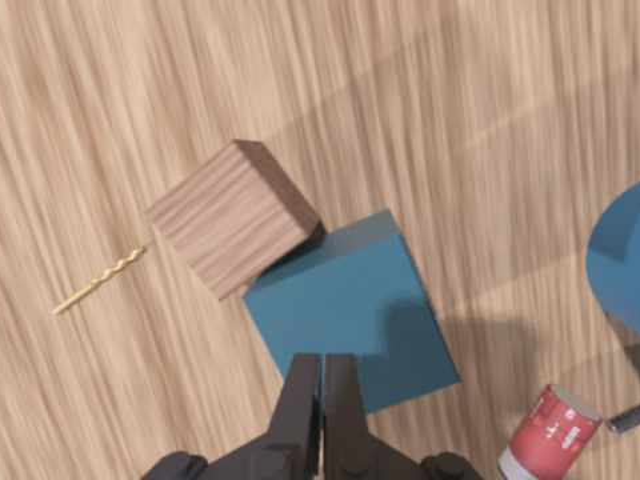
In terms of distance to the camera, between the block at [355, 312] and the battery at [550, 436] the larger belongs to the battery.
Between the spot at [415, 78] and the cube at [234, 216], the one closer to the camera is the cube at [234, 216].
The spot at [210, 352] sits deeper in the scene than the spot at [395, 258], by 8 centimeters.
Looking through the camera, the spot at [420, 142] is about 18 centimeters away.
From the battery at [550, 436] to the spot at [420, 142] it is 15 centimeters.
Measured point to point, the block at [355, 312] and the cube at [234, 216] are 6 centimeters apart.
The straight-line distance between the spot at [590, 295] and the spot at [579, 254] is 2 centimeters.
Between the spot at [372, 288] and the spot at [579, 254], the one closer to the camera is the spot at [372, 288].
